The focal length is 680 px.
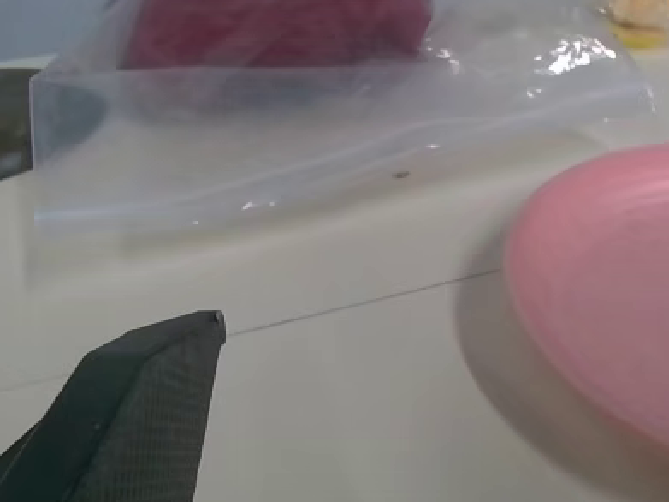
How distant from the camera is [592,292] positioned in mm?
254

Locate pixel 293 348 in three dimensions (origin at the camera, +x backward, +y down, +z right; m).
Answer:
(-0.255, 0.037, -0.015)

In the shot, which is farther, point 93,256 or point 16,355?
point 93,256

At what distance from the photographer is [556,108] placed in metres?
0.331

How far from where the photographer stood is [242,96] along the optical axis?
0.369m

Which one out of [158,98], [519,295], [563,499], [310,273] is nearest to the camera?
[563,499]

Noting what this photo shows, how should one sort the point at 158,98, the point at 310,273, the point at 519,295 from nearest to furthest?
the point at 519,295
the point at 310,273
the point at 158,98

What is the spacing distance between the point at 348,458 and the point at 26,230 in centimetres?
22.3

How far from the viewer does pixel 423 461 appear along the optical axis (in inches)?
8.06

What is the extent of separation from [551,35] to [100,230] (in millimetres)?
246

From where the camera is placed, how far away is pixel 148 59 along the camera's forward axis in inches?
15.40

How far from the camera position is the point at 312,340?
25.8 cm

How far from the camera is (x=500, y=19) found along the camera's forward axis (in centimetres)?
37.2

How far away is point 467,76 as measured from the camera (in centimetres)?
35.6

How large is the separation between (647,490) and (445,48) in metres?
0.263

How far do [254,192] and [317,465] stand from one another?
0.147 metres

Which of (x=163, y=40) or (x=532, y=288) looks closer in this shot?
(x=532, y=288)

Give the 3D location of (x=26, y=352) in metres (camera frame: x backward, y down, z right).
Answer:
(-0.271, 0.040, -0.119)

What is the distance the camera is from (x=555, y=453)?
0.653ft

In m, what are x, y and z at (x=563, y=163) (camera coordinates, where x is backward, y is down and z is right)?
(-0.351, -0.046, 0.121)

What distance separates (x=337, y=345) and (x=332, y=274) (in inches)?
1.74

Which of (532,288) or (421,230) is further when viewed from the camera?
(421,230)

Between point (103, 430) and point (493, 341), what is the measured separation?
0.641 ft
